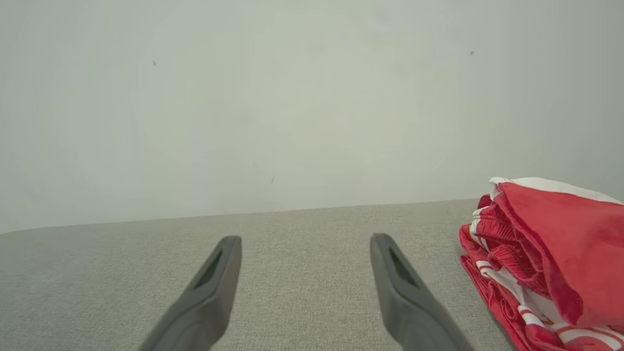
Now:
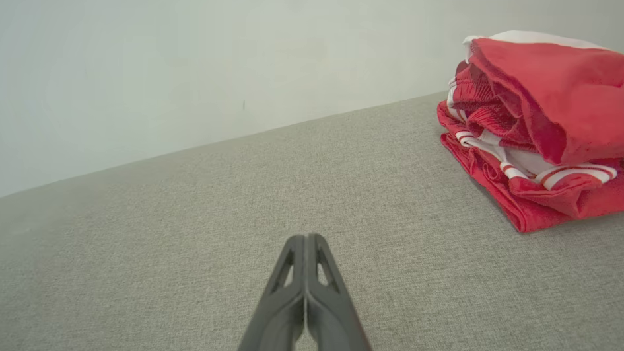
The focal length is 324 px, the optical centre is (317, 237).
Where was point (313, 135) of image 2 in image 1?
[339, 229]
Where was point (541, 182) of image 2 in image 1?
[557, 332]
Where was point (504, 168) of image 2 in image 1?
[522, 312]
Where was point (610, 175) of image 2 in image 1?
[622, 343]
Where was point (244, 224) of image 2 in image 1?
[266, 319]
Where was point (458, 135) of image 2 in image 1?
[478, 264]
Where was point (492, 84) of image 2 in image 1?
[515, 230]
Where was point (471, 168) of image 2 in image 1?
[489, 300]
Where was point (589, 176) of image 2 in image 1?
[602, 344]
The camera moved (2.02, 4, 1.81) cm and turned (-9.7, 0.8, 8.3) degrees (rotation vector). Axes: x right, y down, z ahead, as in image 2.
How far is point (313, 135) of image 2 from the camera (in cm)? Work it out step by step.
Same point in image 1: (339, 229)
Lens distortion: small
Corrected for the turn = (339, 229) rotated by (9.7, -0.8, -8.3) degrees = (329, 171)
Disparity in y = 171 - 135 = 36 px
Pixels from centre = 171 - 237 = -66 px
Depth = (focal length * move down - pixels from centre * move ahead) / disparity = (324 * 4 - (-66) * 1.81) / 36 = (1296 - (-119.46)) / 36 = 1415.46 / 36 = 39.3 cm
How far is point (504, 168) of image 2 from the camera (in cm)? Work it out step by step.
Same point in image 1: (522, 312)
Lens distortion: small
Corrected for the turn = (522, 312) rotated by (9.7, -0.8, -8.3) degrees = (517, 227)
Disparity in y = 227 - 168 = 59 px
Pixels from centre = 227 - 237 = -10 px
Depth = (focal length * move down - pixels from centre * move ahead) / disparity = (324 * 4 - (-10) * 1.81) / 59 = (1296 - (-18.1)) / 59 = 1314.1 / 59 = 22.3 cm
